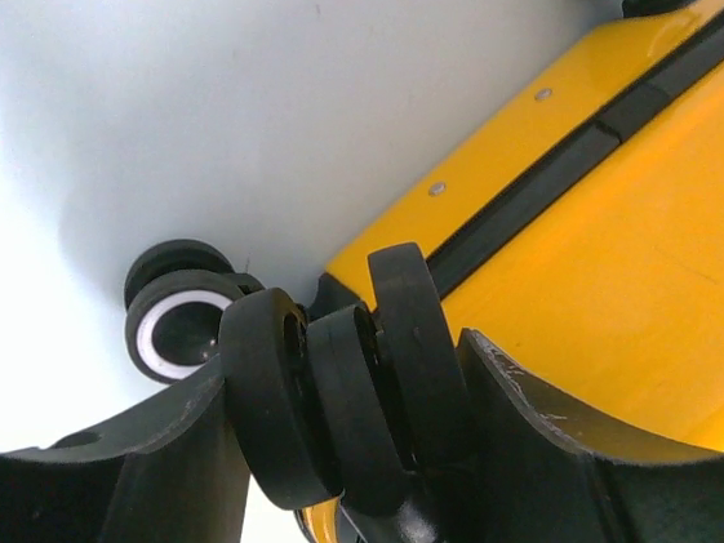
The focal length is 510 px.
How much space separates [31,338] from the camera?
0.228 m

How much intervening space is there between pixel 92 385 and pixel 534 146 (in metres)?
0.247

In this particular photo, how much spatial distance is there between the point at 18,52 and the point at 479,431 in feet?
0.697

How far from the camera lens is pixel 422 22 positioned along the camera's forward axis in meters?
0.265

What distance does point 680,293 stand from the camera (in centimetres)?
17.1

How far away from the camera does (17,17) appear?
185 mm

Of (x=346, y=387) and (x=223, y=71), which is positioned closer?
(x=346, y=387)

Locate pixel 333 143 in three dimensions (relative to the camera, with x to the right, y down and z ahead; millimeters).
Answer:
(-15, -68, 266)

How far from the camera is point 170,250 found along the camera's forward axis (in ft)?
0.778

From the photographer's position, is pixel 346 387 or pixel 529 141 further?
pixel 529 141

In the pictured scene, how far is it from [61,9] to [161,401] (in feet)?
0.588

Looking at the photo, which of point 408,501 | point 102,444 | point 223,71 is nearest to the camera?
point 102,444

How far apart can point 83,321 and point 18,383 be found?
40 mm

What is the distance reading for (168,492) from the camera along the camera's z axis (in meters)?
0.066

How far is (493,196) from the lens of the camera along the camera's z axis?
0.224 metres

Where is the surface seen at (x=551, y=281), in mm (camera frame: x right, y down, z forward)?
(71, 4, 184)

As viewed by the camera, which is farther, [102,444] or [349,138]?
[349,138]

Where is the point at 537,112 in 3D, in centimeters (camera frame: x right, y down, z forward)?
(9.4, -8.5, 26.2)

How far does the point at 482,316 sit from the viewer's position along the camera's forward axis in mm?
187

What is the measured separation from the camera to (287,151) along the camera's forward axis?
0.255 metres

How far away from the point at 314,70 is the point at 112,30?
9.0 cm

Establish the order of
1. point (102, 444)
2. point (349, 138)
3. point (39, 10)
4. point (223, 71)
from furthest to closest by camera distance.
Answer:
point (349, 138), point (223, 71), point (39, 10), point (102, 444)

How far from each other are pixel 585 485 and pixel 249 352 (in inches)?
2.74
